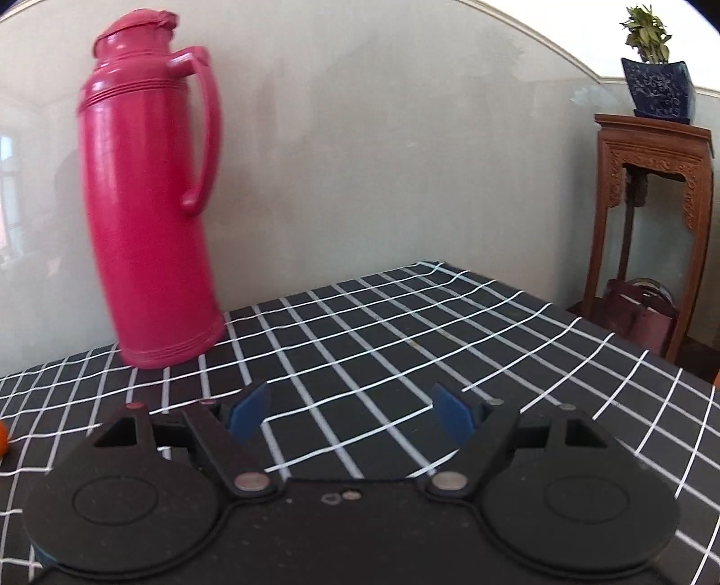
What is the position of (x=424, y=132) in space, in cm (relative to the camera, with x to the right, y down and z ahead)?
(11.8, -28.5, 49.0)

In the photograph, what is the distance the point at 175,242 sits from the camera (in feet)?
0.918

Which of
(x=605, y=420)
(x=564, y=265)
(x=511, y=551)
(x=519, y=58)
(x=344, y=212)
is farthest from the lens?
(x=564, y=265)

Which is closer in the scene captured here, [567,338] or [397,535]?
[397,535]

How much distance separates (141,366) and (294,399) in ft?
0.581

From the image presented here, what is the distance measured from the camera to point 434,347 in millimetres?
306

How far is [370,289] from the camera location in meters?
0.456

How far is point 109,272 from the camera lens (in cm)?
26.8

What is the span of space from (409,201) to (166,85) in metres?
0.396

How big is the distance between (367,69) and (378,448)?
0.494m

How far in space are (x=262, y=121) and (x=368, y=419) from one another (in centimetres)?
37.7

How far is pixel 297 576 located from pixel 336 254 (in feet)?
1.529

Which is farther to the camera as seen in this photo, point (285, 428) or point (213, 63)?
point (213, 63)

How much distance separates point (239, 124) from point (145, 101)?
0.529 ft

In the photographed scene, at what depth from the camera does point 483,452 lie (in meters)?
0.065

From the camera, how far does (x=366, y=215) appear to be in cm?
48.9

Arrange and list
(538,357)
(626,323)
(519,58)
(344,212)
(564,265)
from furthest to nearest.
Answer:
(564,265), (626,323), (519,58), (344,212), (538,357)

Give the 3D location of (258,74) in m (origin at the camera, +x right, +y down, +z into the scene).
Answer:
(-0.124, -0.305, 0.351)

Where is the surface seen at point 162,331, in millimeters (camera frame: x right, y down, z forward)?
(-187, 24, 291)

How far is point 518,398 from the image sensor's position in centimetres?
22.6

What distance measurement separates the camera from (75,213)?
0.980 ft

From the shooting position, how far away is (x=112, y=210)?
0.244 meters

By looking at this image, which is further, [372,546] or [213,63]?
[213,63]
